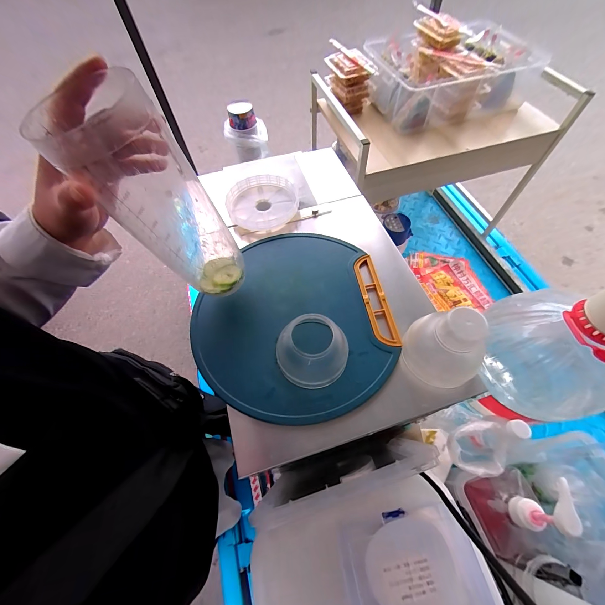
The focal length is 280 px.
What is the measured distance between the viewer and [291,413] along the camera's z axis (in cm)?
32.0

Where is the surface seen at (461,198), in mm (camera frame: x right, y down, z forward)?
(526, -343, 922)

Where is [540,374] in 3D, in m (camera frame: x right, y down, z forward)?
(0.370, 0.112, 0.433)

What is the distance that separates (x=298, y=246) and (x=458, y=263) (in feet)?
2.207

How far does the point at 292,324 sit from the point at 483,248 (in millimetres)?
887

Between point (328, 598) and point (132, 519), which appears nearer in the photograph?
point (132, 519)

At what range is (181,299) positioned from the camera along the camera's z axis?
57.84 inches

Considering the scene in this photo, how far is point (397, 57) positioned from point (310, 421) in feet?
2.680

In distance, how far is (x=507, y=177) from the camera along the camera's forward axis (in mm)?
1646

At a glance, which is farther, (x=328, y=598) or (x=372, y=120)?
(x=372, y=120)

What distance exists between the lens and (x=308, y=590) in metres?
0.355

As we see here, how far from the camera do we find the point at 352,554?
1.132 ft

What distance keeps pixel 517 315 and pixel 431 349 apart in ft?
0.838

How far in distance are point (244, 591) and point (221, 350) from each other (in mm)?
525

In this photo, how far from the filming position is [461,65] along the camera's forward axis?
0.602 meters

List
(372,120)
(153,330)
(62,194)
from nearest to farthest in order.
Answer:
(62,194) < (372,120) < (153,330)

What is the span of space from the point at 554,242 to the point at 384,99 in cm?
147.7

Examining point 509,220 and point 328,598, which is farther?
point 509,220

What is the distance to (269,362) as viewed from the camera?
355 mm

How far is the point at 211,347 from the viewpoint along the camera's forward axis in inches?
14.37

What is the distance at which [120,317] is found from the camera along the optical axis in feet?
4.768

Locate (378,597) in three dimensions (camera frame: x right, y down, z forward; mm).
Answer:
(88, 338, 319)

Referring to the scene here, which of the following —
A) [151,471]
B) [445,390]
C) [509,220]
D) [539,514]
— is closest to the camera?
[151,471]
